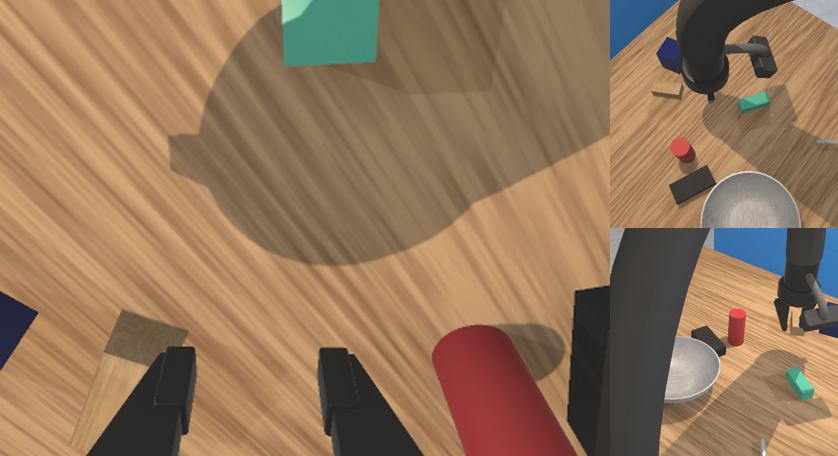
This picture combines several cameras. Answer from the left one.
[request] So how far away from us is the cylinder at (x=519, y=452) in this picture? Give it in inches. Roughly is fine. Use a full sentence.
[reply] Measured from the camera, the cylinder at (x=519, y=452) is 7 inches away.
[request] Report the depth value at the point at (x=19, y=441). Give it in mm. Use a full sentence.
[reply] The camera is separated from the point at (x=19, y=441) by 248 millimeters.
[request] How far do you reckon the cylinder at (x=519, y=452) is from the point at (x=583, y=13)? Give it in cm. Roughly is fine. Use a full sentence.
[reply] The direct distance between the cylinder at (x=519, y=452) and the point at (x=583, y=13) works out to 14 centimeters.
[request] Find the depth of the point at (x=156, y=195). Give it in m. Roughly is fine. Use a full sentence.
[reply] In camera coordinates, the point at (x=156, y=195) has a depth of 0.17 meters.
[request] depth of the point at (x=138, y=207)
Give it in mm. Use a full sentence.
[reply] The point at (x=138, y=207) sits 176 millimeters from the camera.
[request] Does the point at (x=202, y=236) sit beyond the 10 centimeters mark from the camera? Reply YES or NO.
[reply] YES
